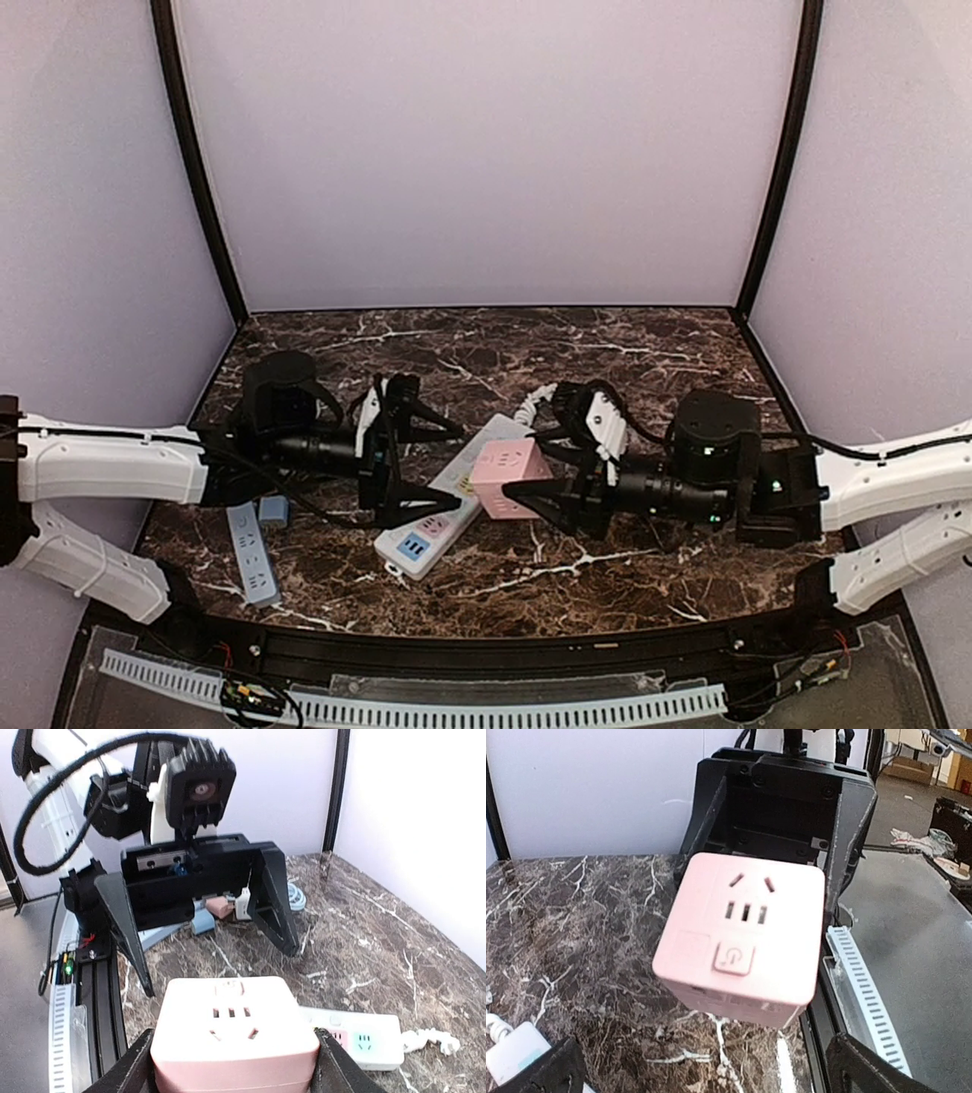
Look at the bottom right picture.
Relative to my gripper, is the cube near (740, 937) on the left or the right?
Answer: Right
Looking at the wrist camera feed, what's the up/down separation between the cube near (740, 937) and the gripper's pointing line?
Answer: 3.2 centimeters up
Question for the scene: gripper goes 4 centimeters ahead in its facing direction — is the cube near (740, 937) still beyond it? Answer yes or no.
Answer: No
